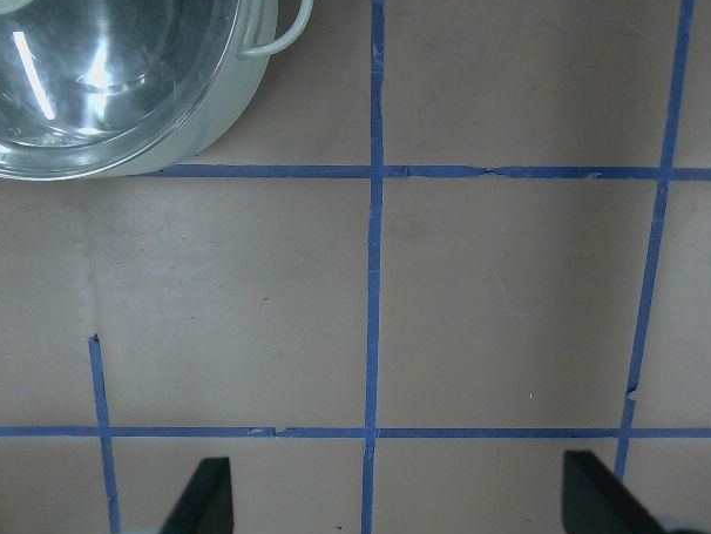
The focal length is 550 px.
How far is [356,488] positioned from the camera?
1.708ft

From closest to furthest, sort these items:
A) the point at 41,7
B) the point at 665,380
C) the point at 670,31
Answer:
the point at 41,7, the point at 670,31, the point at 665,380

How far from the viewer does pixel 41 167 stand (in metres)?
0.313

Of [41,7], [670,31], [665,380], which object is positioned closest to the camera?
[41,7]

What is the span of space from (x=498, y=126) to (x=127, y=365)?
1.245 feet

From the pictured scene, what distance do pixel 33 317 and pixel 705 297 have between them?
588 mm

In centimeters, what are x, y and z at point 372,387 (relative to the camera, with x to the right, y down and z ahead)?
(1.5, 11.0, 49.4)

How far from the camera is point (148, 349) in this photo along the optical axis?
48.3 cm

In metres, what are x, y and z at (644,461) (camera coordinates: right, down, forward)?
(0.274, 0.185, 0.517)

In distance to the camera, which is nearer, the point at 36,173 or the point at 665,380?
the point at 36,173

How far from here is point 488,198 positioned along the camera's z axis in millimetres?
452

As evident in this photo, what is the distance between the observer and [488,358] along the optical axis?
19.23 inches

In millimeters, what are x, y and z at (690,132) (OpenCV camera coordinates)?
(270, -109, 440)

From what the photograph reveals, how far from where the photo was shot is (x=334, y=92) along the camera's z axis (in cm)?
43.0

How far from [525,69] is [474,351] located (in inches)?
9.39

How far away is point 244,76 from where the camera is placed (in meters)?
0.340

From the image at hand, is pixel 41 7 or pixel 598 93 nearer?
pixel 41 7

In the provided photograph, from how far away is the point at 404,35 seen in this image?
0.420 m

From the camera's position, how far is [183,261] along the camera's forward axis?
0.464 m

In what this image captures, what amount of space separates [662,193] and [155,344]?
451 mm

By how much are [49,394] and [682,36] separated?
61.2 centimetres

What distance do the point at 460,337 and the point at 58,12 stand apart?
0.377 m
